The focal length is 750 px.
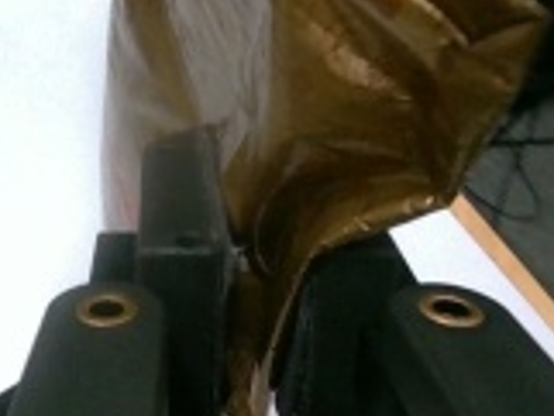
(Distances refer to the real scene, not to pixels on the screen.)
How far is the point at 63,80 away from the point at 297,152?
447 millimetres

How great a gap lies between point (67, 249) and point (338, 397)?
0.342 meters

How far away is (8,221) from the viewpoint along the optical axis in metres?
0.404

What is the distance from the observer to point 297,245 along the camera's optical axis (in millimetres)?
82

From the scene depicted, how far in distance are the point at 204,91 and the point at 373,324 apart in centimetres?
3.7

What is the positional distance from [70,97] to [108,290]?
1.426ft

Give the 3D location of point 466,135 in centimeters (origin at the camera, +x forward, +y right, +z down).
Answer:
(7.2, 1.7, -0.7)

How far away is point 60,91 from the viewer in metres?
0.486

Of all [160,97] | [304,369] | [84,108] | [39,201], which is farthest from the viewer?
[84,108]

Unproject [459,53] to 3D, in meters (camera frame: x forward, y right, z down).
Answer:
(0.068, 0.016, -0.014)

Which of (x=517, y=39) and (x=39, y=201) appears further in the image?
(x=39, y=201)

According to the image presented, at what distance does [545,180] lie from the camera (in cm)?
167.8

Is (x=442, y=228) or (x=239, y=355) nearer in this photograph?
(x=239, y=355)

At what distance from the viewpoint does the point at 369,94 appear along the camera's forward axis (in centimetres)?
7.4

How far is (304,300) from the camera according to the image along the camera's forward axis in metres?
0.083

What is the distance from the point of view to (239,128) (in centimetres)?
8.7

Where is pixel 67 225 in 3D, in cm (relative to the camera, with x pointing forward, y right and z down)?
(41.5, -12.0, 1.0)

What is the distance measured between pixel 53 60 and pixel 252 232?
1.502 ft

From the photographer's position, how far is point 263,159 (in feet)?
0.271

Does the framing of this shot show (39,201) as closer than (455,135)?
No

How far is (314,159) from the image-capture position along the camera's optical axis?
0.080m

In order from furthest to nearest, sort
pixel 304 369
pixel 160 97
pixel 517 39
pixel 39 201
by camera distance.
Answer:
pixel 39 201 → pixel 160 97 → pixel 304 369 → pixel 517 39
